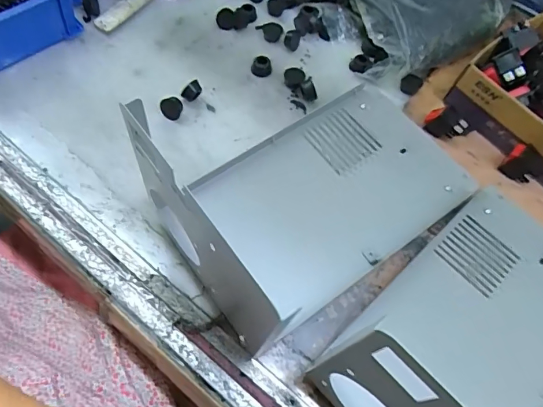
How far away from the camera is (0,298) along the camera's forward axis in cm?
45.2

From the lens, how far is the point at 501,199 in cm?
45.9

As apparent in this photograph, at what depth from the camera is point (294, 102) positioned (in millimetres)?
501

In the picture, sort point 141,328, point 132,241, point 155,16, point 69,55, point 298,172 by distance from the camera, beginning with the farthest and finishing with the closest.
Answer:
1. point 155,16
2. point 69,55
3. point 298,172
4. point 132,241
5. point 141,328

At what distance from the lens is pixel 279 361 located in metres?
0.364

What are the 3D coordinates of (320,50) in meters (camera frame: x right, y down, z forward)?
(0.057, -0.190, 0.556)

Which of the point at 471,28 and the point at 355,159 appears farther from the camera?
the point at 471,28

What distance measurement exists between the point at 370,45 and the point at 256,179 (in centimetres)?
26.0

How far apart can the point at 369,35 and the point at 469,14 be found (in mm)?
112

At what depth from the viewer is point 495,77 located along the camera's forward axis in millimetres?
484

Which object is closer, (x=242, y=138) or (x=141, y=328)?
(x=141, y=328)

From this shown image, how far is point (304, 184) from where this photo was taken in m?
0.426

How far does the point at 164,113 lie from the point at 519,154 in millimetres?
367

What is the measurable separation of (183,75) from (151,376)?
0.317 metres

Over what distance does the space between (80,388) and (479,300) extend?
366 mm

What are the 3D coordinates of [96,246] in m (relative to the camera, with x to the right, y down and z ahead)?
(-0.159, 0.039, 0.383)

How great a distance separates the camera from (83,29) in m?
0.491

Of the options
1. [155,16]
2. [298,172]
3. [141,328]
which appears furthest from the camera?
[155,16]

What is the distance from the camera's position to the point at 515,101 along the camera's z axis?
0.472 meters

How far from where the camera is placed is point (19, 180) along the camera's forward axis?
0.401 m

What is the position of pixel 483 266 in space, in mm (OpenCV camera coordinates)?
(190, 57, 420)

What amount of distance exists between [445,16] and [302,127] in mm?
218

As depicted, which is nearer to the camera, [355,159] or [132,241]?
[132,241]
